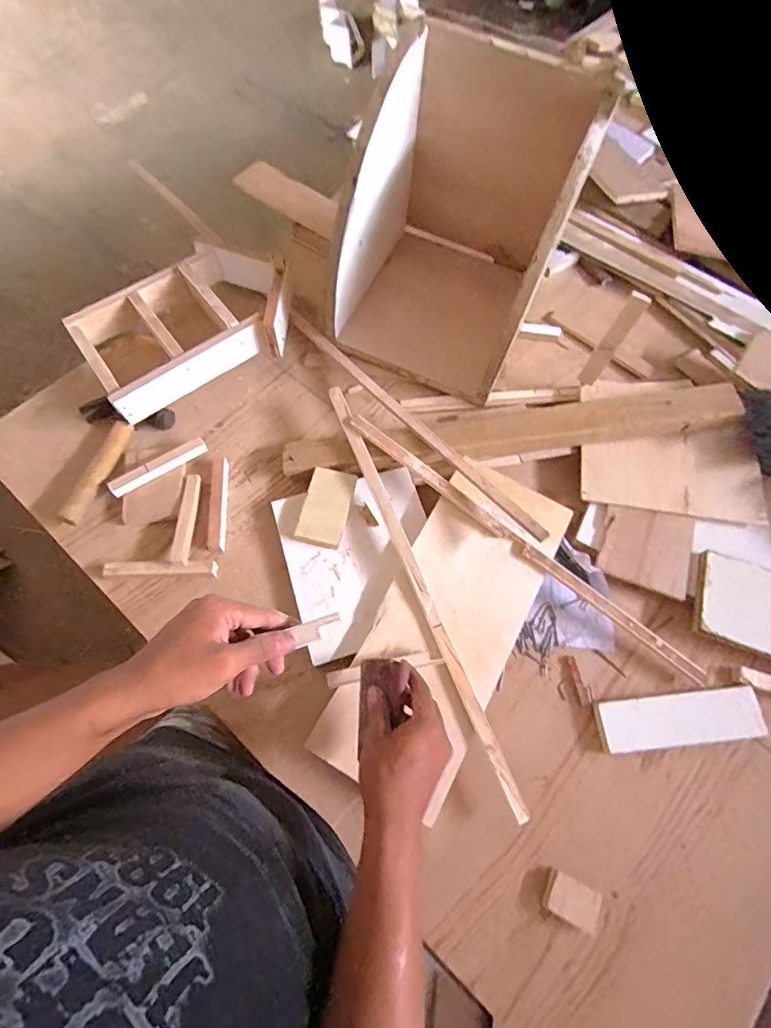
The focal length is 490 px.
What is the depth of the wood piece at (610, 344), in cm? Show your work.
Opposite edges: (644, 294), (581, 386)
Physical size ≈ 16.5 cm
Apparent size = √((644 − 581)² + (386 − 294)²) = 112 px
Distance from the camera = focal length × physical size ÷ apparent size = 490 × 16.5 ÷ 112 = 72.2 cm
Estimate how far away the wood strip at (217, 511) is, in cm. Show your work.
Opposite edges: (220, 458), (215, 554)
Physical size ≈ 13.7 cm
Apparent size = √((220 − 215)² + (554 − 458)²) = 96 px
Distance from the camera = focal length × physical size ÷ apparent size = 490 × 13.7 ÷ 96 = 69.9 cm
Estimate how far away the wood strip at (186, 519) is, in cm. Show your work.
Opposite edges: (197, 474), (176, 563)
Physical size ≈ 12.7 cm
Apparent size = √((197 − 176)² + (563 − 474)²) = 91 px
Distance from the camera = focal length × physical size ÷ apparent size = 490 × 12.7 ÷ 91 = 68.4 cm
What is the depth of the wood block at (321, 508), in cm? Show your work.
Opposite edges: (337, 471), (315, 546)
Physical size ≈ 10.8 cm
Apparent size = √((337 − 315)² + (546 − 471)²) = 78 px
Distance from the camera = focal length × physical size ÷ apparent size = 490 × 10.8 ÷ 78 = 67.8 cm
